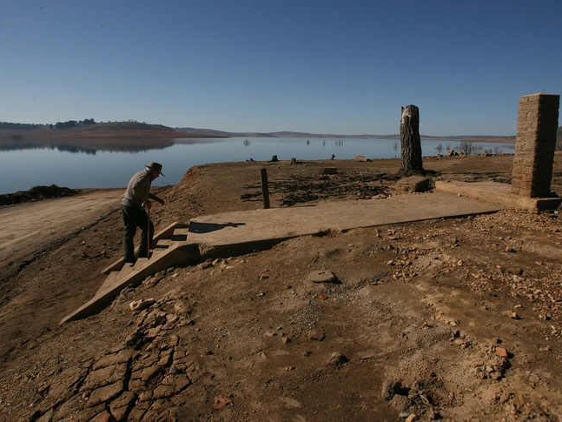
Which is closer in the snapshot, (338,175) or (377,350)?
(377,350)

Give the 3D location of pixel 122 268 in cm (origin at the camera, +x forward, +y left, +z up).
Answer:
(746, 299, -108)

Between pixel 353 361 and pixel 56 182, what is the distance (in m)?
33.8

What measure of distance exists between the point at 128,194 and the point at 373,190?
662cm

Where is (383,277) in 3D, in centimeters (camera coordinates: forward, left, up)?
(467, -124, -80)

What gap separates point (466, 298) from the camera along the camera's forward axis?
398 centimetres

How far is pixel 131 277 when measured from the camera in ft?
18.4

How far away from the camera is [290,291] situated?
4.55 meters

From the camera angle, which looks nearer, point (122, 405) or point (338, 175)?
point (122, 405)

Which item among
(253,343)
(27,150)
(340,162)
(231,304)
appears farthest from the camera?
(27,150)

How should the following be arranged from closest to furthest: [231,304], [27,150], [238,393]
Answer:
[238,393], [231,304], [27,150]

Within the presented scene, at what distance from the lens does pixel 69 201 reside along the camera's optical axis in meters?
19.8

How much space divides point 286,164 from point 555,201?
52.1 feet

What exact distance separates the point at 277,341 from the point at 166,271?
2.45m

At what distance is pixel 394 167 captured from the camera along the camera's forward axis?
1770 centimetres

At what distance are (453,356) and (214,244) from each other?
3.44m

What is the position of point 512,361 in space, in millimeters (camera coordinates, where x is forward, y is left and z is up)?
(3016, -1826, -1183)

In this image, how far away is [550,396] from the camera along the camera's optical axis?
264cm

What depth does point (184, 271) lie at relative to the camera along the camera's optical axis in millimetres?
5437

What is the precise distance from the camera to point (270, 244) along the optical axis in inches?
225

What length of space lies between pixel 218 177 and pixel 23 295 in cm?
988

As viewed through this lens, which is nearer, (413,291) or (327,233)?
(413,291)

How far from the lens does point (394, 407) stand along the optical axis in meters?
2.82
